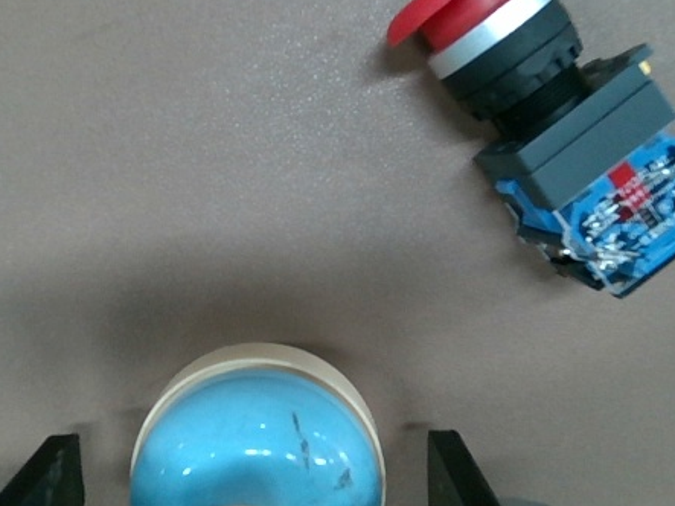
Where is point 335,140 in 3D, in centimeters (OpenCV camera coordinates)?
(-0.1, -2.8, 14.9)

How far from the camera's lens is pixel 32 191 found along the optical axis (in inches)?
5.71

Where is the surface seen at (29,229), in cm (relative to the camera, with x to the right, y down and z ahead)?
(-7.9, -0.6, 14.6)

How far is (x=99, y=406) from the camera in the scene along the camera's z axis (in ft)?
0.500

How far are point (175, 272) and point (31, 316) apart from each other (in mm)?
40

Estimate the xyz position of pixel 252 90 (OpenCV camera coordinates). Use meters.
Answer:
(-0.022, -0.041, 0.146)

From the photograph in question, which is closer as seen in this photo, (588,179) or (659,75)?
(588,179)

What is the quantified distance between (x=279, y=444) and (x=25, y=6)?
0.123 metres

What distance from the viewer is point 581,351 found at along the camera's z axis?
159mm

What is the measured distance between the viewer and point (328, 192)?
0.493 feet

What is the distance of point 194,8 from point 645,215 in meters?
0.115

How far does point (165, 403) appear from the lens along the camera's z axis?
14.1 cm

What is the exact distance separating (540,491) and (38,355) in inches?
5.41

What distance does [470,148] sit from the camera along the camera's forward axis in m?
0.151

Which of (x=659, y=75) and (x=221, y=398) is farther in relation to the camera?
(x=659, y=75)

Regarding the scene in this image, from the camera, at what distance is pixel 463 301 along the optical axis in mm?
156

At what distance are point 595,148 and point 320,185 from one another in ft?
0.206

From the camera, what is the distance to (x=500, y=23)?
11.9 cm

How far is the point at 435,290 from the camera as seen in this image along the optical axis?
15.5cm

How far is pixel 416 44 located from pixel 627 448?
119 millimetres

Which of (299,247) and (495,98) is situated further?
(299,247)
